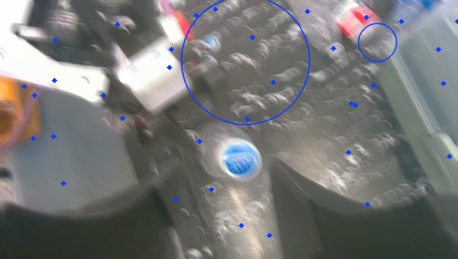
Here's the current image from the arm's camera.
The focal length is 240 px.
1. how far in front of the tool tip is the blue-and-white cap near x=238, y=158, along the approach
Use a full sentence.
Along the tool axis, the blue-and-white cap near x=238, y=158 sits beyond the tool tip by 0.015 meters.
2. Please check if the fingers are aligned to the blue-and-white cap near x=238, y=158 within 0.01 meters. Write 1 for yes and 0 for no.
0
